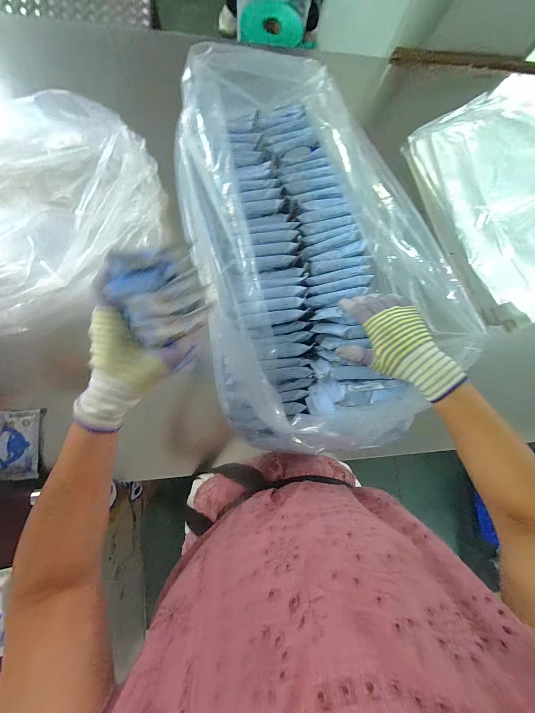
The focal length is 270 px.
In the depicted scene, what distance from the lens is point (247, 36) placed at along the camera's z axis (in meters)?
1.120

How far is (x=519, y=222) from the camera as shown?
736 millimetres

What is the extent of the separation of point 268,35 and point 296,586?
171.5 centimetres

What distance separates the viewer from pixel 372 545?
0.807ft

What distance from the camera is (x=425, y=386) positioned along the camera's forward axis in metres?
0.354

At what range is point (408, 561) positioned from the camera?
237 mm

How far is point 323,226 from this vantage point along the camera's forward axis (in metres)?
0.483

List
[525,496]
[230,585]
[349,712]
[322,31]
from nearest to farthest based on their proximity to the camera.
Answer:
[349,712], [230,585], [525,496], [322,31]

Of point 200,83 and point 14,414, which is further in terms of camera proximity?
point 14,414

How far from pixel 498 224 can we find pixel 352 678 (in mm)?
979

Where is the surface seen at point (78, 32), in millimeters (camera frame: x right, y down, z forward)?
(-618, -1060, 889)

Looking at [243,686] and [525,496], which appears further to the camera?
[525,496]

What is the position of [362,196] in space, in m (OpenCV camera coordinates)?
(0.161, -0.271, 0.459)

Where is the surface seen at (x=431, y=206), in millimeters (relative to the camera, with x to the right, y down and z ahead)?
(438, -402, 727)

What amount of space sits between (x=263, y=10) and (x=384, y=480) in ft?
5.649

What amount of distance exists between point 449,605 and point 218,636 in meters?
0.174

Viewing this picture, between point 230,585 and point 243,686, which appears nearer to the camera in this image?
point 243,686

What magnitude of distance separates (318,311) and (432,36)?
0.907 m

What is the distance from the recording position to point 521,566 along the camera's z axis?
25.5 cm

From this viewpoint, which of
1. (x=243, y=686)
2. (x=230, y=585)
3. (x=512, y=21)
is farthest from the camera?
(x=512, y=21)

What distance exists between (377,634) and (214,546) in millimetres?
155

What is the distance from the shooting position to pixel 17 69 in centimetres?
86.7

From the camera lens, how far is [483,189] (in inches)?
29.21
